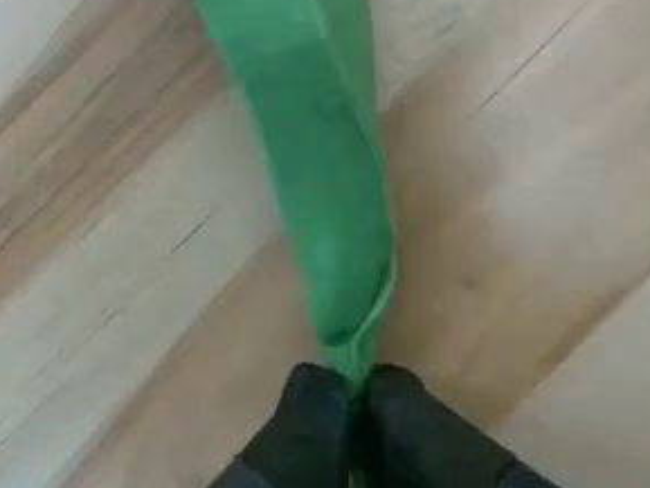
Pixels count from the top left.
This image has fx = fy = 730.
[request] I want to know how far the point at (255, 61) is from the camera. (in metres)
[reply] 0.096 m
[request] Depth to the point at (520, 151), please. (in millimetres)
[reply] 96 mm
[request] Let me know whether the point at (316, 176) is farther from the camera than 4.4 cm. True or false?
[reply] true
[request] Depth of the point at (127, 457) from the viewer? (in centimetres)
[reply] 10.6 cm
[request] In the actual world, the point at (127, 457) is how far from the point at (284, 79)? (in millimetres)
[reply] 59 mm
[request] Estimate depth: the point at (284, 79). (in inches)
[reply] 3.8 in
